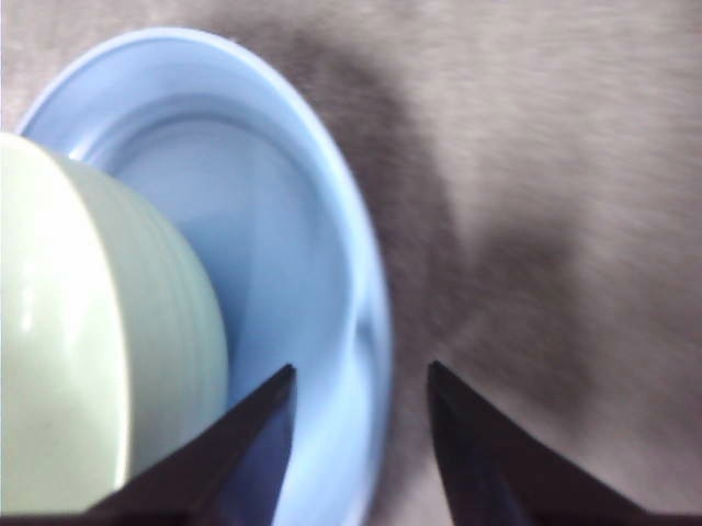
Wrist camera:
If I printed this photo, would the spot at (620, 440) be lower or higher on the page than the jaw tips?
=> Lower
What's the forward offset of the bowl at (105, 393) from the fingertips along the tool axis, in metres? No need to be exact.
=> 0.04 metres
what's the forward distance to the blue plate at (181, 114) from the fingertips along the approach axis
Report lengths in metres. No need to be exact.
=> 0.08 metres
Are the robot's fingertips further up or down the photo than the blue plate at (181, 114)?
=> Down
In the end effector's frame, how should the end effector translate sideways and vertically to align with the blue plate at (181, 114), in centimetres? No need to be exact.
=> Left 7 centimetres and up 6 centimetres
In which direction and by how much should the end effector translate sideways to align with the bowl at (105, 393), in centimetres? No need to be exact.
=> Left 9 centimetres
